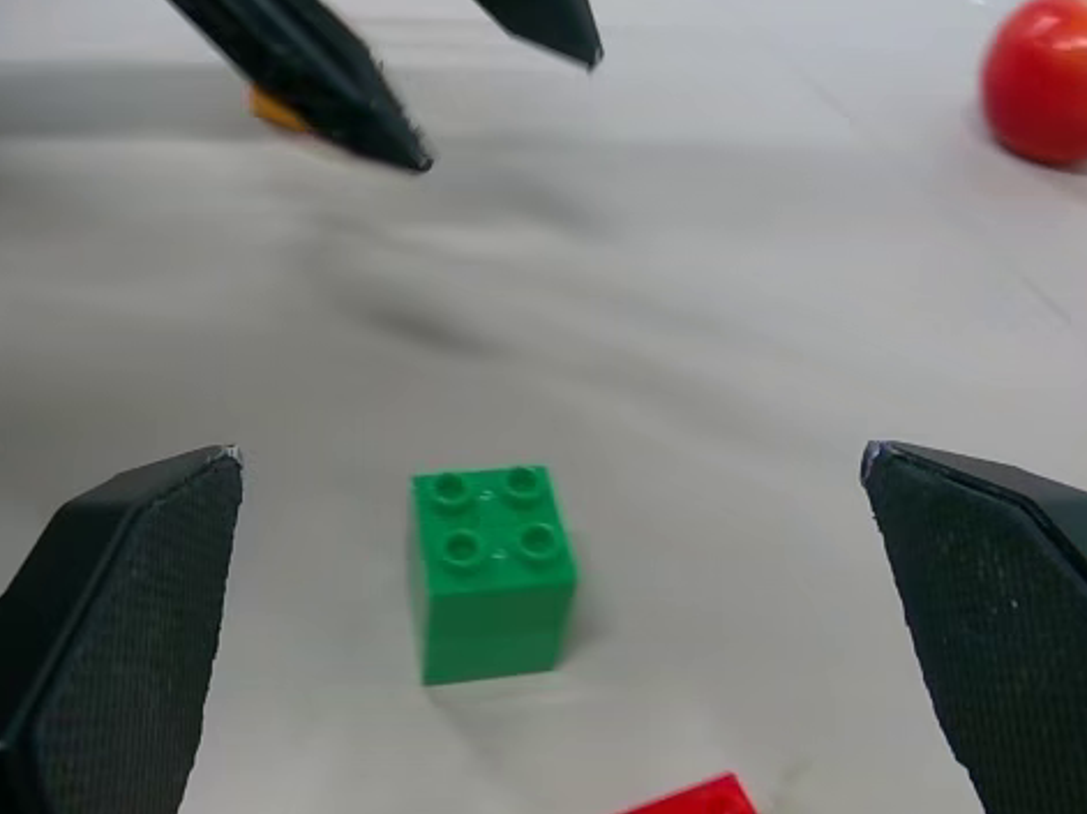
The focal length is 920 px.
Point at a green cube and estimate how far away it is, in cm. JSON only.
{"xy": [492, 573], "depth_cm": 18.0}
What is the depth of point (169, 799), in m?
0.078
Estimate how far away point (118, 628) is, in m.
0.068
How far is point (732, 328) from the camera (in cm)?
29.5
